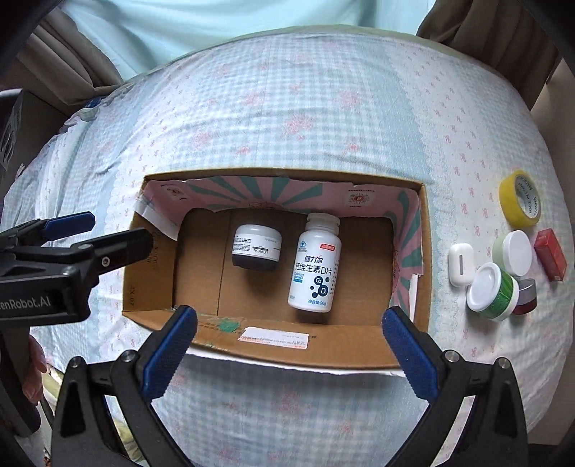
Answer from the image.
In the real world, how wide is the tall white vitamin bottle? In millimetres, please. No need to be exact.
approximately 47 millimeters
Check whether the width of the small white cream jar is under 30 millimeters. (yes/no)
no
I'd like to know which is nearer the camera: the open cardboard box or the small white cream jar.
the open cardboard box
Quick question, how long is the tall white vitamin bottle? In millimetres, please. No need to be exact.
approximately 106 millimeters
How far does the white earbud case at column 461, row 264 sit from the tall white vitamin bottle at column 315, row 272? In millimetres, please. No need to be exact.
approximately 200 millimeters
